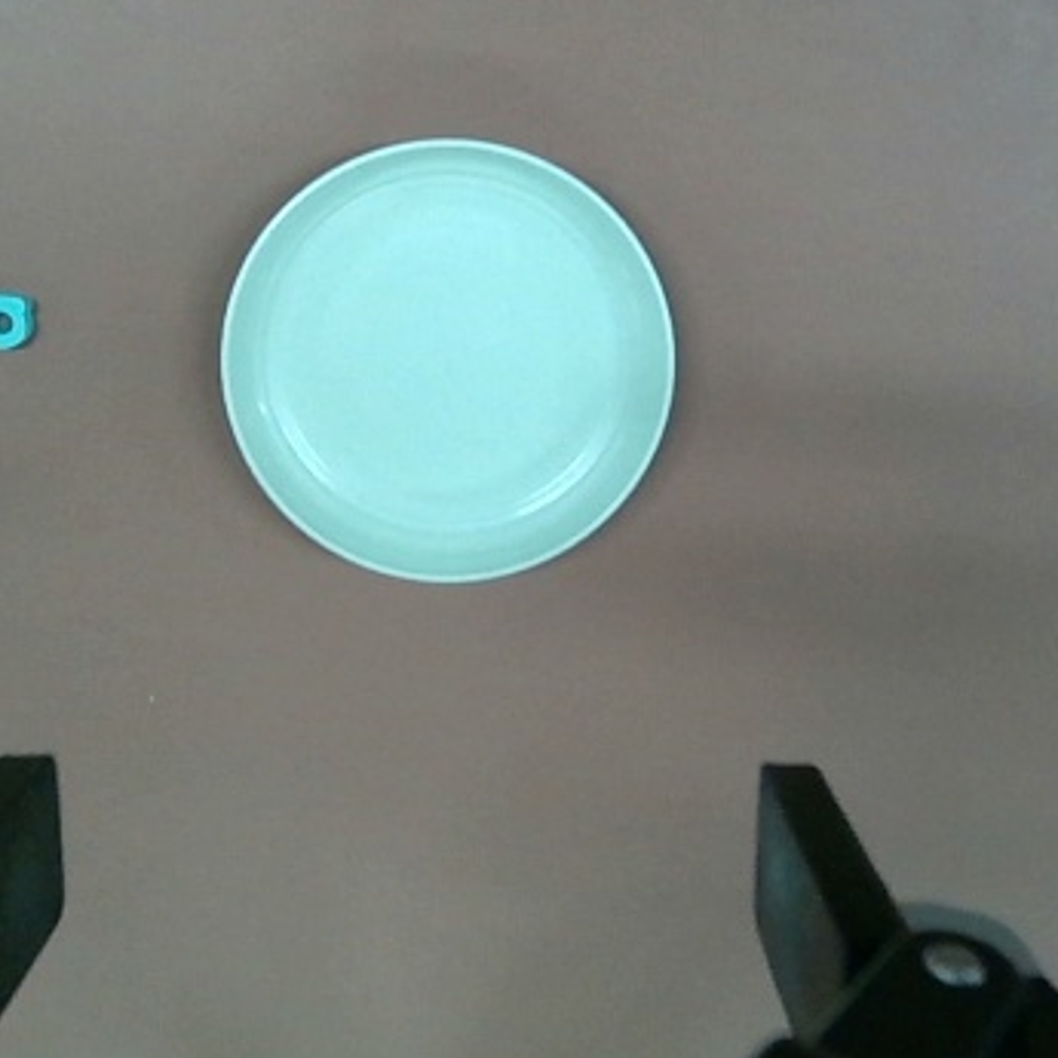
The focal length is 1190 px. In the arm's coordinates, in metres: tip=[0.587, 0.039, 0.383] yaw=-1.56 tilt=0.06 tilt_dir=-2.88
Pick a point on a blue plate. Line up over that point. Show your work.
Blue plate: pixel (446, 360)
Going straight down, the gripper lands at: (452, 342)
Offset right in the image ≈ -0.002 m
Offset up in the image ≈ -0.009 m
Image right, in the arm's axes = (cos(yaw), sin(yaw)) = (cos(-1.56), sin(-1.56)) = (0.011, -1.000)
Image up, in the arm's axes = (-sin(yaw), cos(yaw)) = (1.000, 0.011)
Move = offset right × image right + offset up × image up = -0.002 × (0.011, -1.000) + (-0.009) × (1.000, 0.011) = (-0.009, 0.002) m
Target = tip + move = (0.587, 0.039) + (-0.009, 0.002) = (0.578, 0.041) m
Length of the move = √((-0.009)² + 0.002²) = 0.009 m
Lined up to begin with (within 0.02 m)? 0.009 < 0.02, so yes
